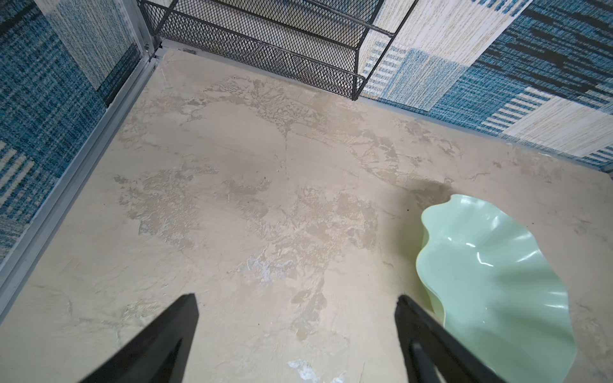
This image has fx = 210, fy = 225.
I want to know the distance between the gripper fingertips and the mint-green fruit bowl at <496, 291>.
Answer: Something like 411 mm.
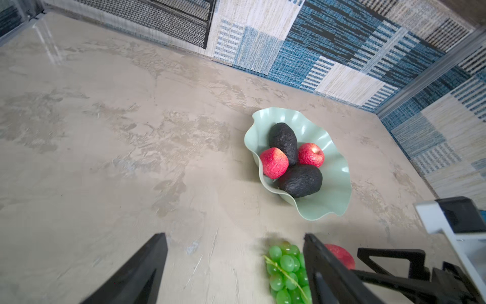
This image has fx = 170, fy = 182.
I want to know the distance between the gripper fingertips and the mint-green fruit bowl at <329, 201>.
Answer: Something like 286 mm.
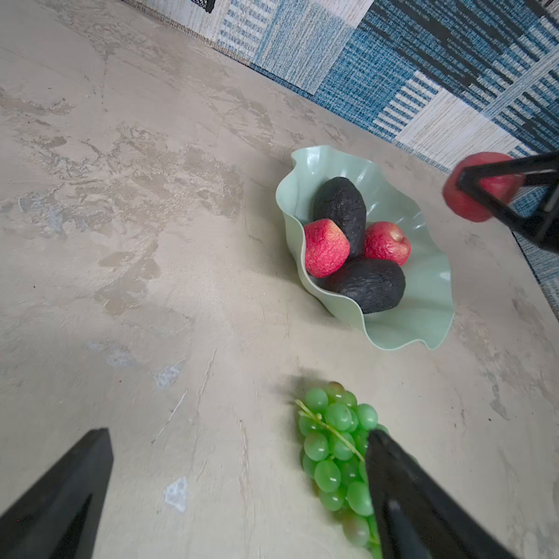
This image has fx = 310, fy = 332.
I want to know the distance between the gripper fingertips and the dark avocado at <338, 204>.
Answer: Something like 293 mm.
